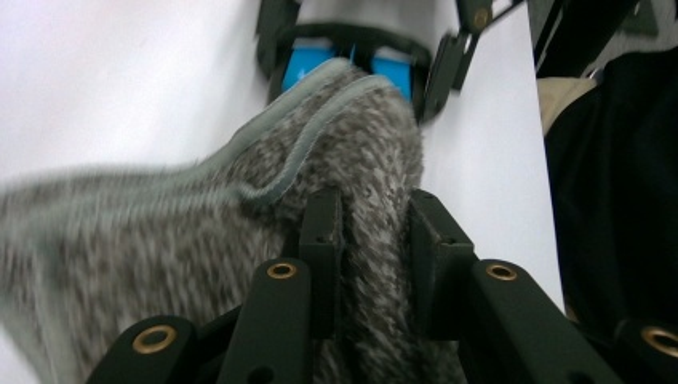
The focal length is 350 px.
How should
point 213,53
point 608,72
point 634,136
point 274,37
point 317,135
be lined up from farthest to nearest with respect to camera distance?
1. point 608,72
2. point 634,136
3. point 213,53
4. point 274,37
5. point 317,135

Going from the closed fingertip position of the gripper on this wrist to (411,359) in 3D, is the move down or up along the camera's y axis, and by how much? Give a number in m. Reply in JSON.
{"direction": "down", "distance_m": 0.031}

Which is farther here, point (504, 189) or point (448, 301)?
point (504, 189)

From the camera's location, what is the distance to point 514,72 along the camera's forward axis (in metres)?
0.185

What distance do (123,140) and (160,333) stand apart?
136 millimetres

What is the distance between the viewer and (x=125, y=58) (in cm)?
17.8

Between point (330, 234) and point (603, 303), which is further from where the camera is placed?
point (603, 303)

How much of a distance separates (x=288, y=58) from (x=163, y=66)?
0.241 feet

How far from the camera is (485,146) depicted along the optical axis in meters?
0.169

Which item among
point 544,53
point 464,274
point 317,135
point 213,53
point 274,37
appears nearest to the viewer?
point 464,274

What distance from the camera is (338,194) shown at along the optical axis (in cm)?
9.5

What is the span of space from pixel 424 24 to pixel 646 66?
25.5 centimetres

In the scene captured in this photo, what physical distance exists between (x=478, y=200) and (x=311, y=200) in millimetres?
97

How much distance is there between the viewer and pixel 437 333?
78 mm

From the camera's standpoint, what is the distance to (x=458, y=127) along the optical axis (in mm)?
172

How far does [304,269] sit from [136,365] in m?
0.032

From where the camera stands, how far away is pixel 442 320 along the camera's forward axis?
0.077 metres

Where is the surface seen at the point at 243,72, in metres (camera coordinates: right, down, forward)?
(-0.049, -0.061, 0.178)

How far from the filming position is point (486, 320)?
2.45 inches

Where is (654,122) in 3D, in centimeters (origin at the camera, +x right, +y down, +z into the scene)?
(22.4, -5.0, 24.5)

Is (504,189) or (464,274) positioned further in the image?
(504,189)

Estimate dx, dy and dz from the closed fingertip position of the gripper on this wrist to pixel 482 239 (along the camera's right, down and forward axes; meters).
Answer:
(0.053, 0.013, 0.039)

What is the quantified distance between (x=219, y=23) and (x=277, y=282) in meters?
0.173

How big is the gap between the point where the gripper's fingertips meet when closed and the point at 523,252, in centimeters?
8.2

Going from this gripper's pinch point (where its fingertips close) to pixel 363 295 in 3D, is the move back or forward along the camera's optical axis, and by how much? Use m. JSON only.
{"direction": "back", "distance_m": 0.029}

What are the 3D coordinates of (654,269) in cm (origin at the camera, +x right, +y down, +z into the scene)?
(18.4, 4.5, 20.1)

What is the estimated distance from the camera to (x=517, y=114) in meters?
0.176
